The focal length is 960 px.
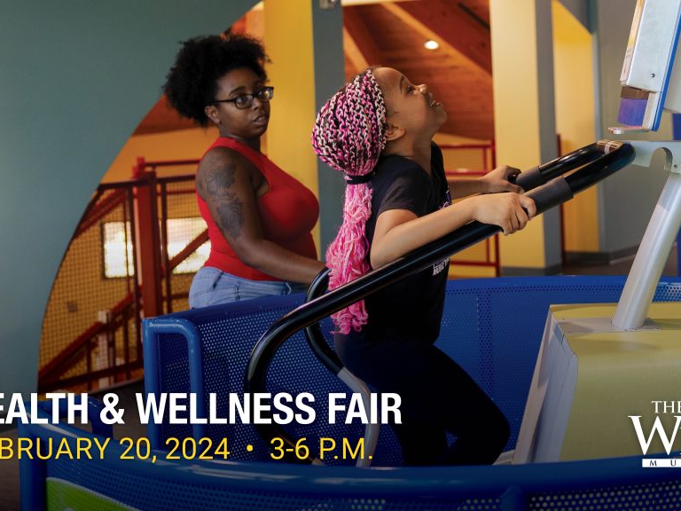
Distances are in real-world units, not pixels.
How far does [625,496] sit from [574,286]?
1.65m

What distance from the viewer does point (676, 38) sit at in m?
1.75

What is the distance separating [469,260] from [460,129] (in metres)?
4.08

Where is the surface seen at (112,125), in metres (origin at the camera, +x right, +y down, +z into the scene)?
(-1.13, -0.64, 4.76)

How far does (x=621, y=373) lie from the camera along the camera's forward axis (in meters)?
1.76

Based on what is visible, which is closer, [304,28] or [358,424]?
[358,424]

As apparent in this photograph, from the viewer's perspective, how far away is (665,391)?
5.80 feet

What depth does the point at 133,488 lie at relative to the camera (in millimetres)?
1318

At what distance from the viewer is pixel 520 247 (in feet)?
28.6

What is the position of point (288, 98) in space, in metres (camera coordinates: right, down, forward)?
(-0.33, -0.99, 6.06)

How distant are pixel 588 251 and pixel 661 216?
7.80 meters

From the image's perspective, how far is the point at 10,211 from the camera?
14.6ft

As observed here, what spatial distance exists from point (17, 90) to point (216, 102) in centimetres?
177

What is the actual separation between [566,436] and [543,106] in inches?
280

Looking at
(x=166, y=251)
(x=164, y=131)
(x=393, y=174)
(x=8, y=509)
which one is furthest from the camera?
(x=164, y=131)

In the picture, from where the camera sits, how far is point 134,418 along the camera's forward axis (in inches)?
183

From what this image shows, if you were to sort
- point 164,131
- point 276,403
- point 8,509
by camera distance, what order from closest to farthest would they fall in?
point 276,403 → point 8,509 → point 164,131

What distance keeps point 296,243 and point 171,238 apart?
124 inches

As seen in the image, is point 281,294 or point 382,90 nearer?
point 382,90

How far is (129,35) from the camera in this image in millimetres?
4817

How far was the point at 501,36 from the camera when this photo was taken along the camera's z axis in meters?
8.67

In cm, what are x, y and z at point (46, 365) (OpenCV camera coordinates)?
(-168, 63, 552)
